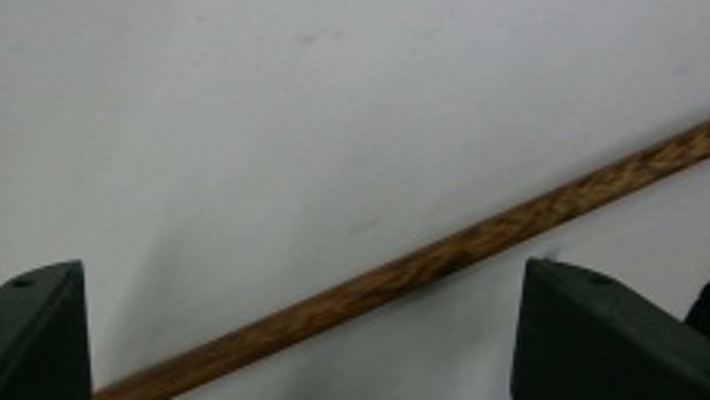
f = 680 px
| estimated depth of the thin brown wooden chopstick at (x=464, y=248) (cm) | 11.5 |
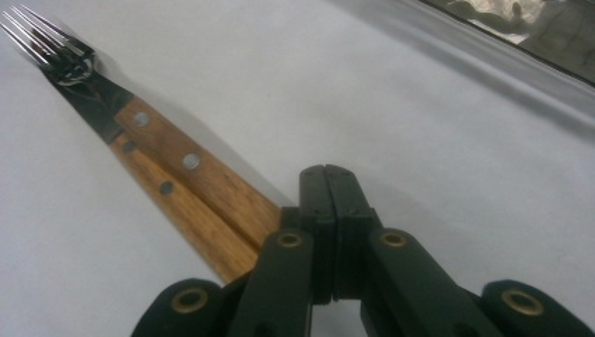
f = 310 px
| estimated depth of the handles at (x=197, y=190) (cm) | 9.7 |
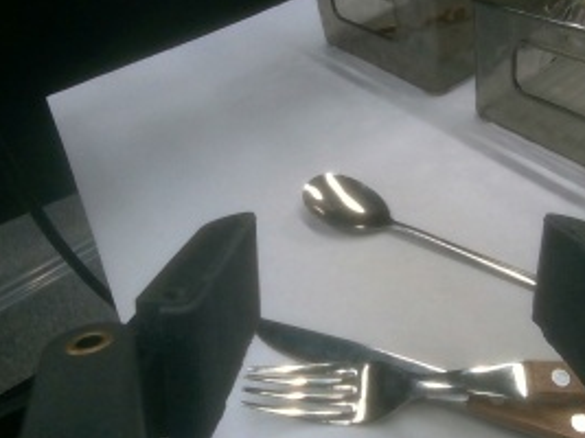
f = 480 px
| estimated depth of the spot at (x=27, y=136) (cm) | 127.3 |
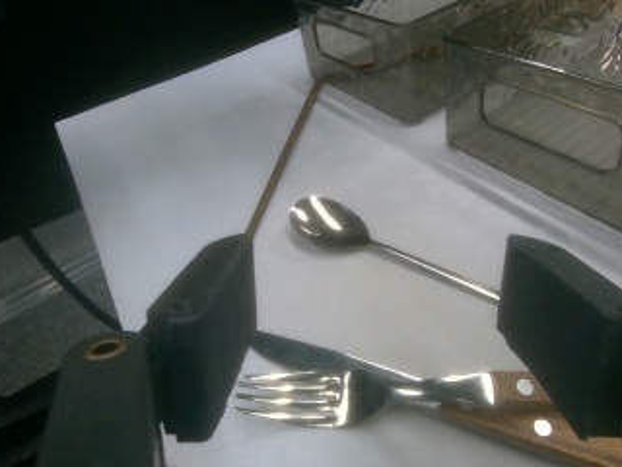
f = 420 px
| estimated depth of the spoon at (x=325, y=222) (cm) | 25.2 |
